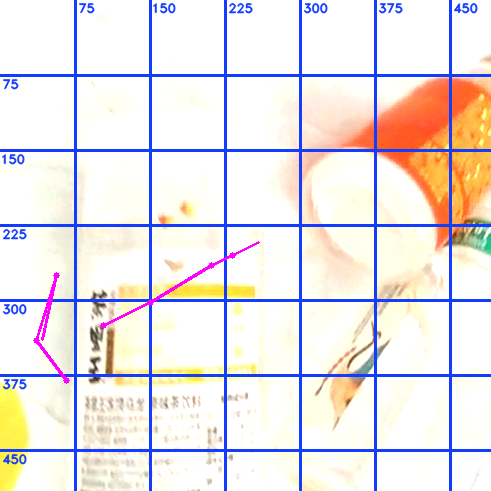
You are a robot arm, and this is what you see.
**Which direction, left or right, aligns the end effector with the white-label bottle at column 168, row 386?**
Going by the photo, left.

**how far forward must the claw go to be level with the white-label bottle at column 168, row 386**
4.6 cm.

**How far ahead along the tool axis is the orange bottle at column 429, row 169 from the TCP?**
12.7 cm from the fingertips.

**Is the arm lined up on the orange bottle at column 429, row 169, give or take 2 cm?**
No

